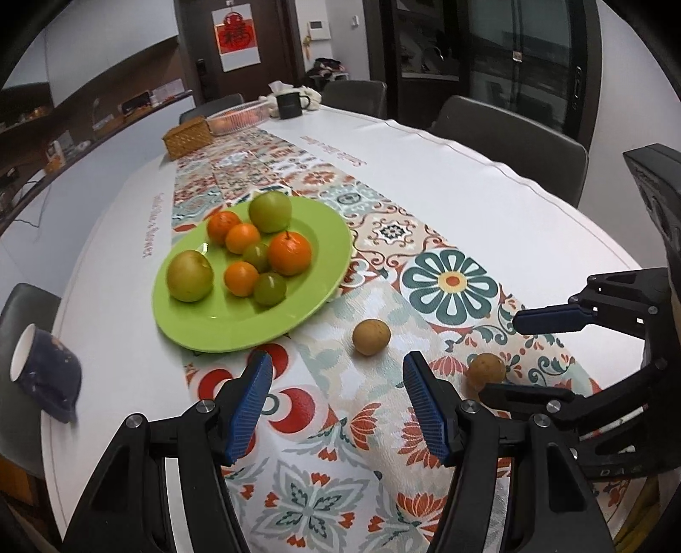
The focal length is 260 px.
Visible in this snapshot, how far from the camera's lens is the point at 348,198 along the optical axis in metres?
0.335

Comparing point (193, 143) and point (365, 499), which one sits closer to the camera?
point (365, 499)

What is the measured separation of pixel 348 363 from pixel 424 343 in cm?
6.0

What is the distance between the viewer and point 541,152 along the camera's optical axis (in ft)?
1.100

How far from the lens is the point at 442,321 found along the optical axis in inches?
7.89

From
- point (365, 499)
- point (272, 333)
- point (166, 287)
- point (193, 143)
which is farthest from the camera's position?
point (193, 143)

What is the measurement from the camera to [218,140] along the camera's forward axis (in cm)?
72.5

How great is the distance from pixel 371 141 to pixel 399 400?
0.516m

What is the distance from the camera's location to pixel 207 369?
0.192 metres

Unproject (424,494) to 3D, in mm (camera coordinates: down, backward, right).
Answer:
(127, -119, 54)

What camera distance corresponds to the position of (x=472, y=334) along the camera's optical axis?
0.620 ft

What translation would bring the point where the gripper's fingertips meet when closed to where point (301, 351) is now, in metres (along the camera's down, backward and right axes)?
(0.013, -0.067, -0.027)

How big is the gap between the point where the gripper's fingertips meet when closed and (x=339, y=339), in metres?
0.070

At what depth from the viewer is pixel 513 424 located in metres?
0.065

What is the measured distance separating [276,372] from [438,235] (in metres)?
0.216

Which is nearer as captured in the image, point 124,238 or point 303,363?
point 303,363

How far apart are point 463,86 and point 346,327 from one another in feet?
5.134

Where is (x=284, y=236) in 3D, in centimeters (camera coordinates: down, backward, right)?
(-4.6, -22.4, -4.7)

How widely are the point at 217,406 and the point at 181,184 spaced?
583 mm

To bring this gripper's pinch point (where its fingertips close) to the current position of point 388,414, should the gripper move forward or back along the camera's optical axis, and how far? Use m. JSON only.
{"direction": "forward", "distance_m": 0.028}

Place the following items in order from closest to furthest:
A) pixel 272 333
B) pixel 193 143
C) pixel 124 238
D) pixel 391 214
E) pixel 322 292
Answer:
pixel 272 333 < pixel 322 292 < pixel 391 214 < pixel 124 238 < pixel 193 143

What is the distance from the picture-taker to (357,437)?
0.494ft

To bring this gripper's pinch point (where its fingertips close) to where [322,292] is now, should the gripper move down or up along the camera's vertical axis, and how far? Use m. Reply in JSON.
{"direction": "up", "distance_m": 0.032}

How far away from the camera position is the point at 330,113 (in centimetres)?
75.8

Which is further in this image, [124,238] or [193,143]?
[193,143]

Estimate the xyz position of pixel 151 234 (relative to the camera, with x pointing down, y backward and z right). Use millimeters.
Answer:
(-93, -355, -314)

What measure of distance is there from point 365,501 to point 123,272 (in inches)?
16.44
